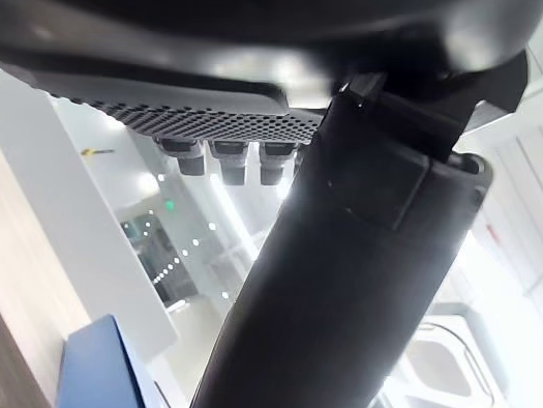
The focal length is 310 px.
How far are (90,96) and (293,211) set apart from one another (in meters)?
0.04

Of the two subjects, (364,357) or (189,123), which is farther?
(189,123)

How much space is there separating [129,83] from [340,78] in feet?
0.10

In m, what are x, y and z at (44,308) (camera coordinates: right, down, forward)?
(-0.183, 0.084, 0.249)

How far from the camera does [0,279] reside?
19.0 cm

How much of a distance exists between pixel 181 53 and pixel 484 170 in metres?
0.05

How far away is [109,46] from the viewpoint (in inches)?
1.60

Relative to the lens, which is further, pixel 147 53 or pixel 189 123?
pixel 189 123

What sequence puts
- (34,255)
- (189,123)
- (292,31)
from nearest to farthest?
1. (292,31)
2. (189,123)
3. (34,255)

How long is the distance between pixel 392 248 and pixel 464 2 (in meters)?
0.03

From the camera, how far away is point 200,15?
0.124 ft

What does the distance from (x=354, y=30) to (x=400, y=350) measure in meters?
0.05

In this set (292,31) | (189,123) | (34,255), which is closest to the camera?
(292,31)

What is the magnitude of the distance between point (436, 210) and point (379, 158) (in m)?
0.01

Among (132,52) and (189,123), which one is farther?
(189,123)

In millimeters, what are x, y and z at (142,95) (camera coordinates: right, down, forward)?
(-21, -17, 52)

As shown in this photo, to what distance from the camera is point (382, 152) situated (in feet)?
0.14

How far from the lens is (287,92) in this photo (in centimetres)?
5.2

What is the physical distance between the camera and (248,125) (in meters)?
0.08

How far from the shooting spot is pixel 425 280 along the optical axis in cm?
4.7

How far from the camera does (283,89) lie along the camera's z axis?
0.165 feet

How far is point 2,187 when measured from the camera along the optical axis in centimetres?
32.4

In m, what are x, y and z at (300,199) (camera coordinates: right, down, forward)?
(0.004, -0.001, 0.048)
